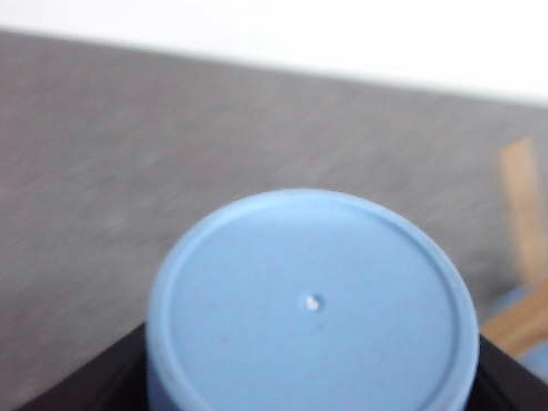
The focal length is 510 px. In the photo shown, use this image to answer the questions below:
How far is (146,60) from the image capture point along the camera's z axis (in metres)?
0.514

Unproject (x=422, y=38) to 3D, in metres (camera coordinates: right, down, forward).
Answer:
(0.180, -0.202, 0.609)

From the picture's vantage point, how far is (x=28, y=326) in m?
0.311

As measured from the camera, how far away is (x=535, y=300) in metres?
0.263

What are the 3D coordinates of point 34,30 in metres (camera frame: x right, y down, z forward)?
(-0.224, -0.163, 0.489)

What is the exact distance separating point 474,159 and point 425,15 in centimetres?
17.8

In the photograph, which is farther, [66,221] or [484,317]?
[484,317]

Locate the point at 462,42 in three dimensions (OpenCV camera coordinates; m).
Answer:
(0.236, -0.203, 0.628)

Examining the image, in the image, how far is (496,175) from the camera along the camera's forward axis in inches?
23.49

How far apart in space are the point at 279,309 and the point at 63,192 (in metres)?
0.335

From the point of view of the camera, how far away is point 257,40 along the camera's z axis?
55.8cm

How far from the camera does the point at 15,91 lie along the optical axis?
0.432 metres

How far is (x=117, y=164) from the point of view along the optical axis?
416mm

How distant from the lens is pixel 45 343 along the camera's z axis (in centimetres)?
30.7

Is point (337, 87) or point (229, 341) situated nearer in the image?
point (229, 341)

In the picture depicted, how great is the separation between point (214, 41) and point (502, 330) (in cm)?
41.0

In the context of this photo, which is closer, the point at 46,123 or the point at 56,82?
the point at 46,123

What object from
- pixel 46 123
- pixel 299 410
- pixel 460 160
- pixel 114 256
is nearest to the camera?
pixel 299 410

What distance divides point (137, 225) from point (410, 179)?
0.959ft

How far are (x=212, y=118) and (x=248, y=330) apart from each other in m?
0.426

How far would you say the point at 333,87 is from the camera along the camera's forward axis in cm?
59.9

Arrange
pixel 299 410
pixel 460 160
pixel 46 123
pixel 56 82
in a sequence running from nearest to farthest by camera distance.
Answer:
pixel 299 410
pixel 46 123
pixel 56 82
pixel 460 160
